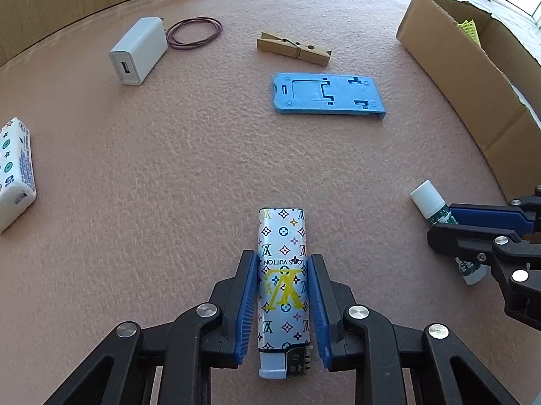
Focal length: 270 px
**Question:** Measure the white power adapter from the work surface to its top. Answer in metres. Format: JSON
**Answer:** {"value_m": 0.035}

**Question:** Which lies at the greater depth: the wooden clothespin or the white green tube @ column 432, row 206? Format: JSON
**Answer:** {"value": "wooden clothespin"}

